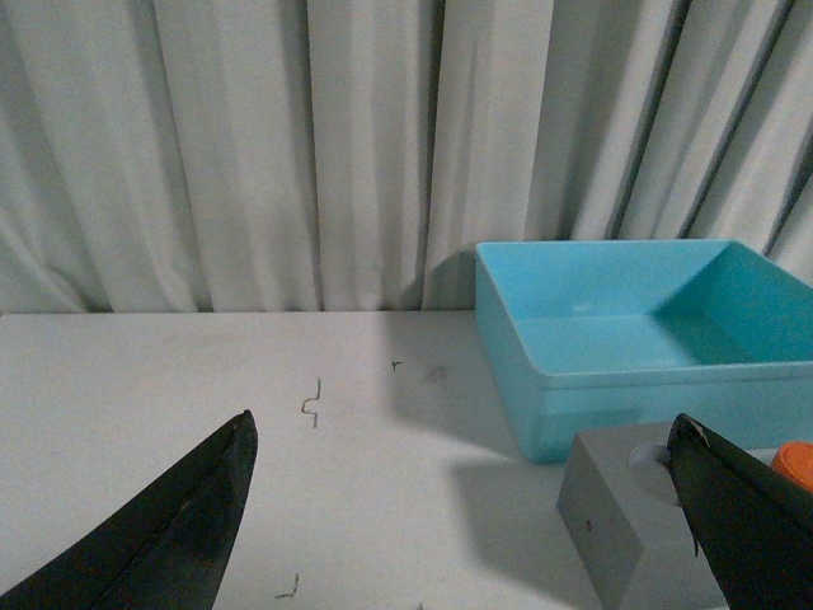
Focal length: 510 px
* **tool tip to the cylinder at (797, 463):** 33.6 centimeters
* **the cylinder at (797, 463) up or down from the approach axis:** down
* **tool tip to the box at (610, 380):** 29.7 centimeters
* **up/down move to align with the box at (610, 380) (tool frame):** 15.4 centimeters down
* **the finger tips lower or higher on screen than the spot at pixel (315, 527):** higher
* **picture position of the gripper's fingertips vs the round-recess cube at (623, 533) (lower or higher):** higher
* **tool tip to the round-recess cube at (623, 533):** 24.5 centimeters
